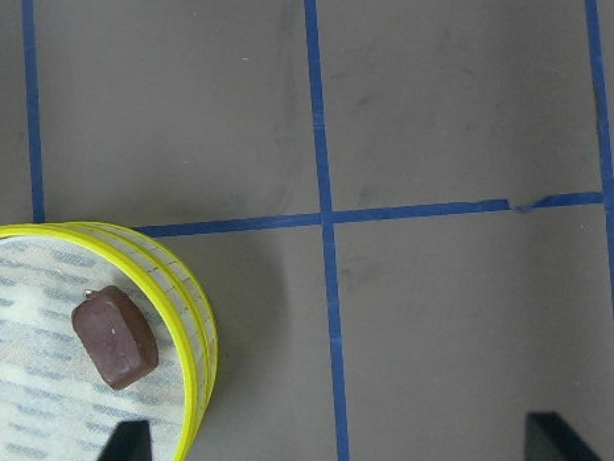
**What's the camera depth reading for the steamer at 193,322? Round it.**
44 cm

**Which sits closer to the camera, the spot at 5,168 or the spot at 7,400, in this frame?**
the spot at 7,400

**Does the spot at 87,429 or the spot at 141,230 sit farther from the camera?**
the spot at 141,230

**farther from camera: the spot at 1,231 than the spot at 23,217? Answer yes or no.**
no

